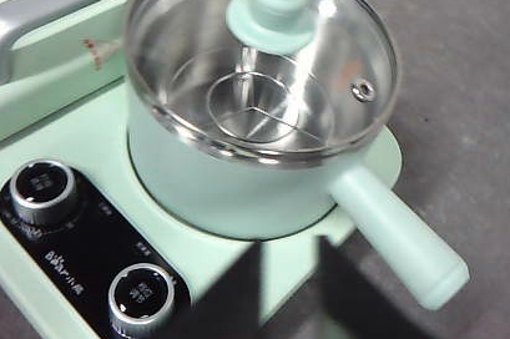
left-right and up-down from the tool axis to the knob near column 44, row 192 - 0.134 m left, then 0.076 m down.
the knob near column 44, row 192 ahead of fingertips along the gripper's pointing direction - 0.171 m.
